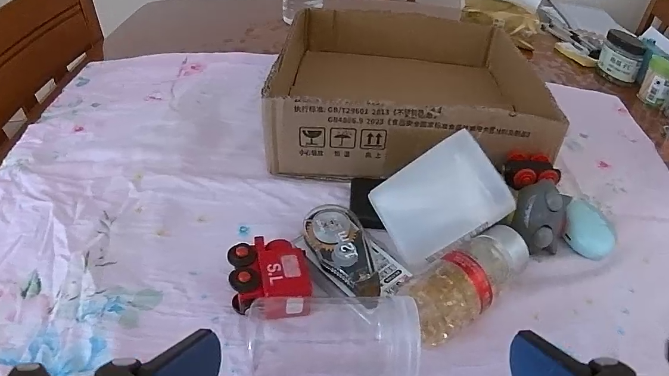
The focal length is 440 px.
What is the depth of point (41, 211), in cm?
31.3
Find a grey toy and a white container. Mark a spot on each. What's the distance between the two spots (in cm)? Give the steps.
Grey toy: pixel (538, 217), depth ≈ 31.1 cm
White container: pixel (452, 192), depth ≈ 29.2 cm
Gap in the image plane ≈ 7.2 cm
Depth gap = 31.1 − 29.2 = 1.9 cm
Total distance = √(gap in the image plane² + depth gap²) = √(7.2² + 1.9²) = 7.4 cm
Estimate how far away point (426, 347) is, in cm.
27.2
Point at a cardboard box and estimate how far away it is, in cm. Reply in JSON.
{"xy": [382, 109], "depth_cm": 32.6}
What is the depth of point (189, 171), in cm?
36.4
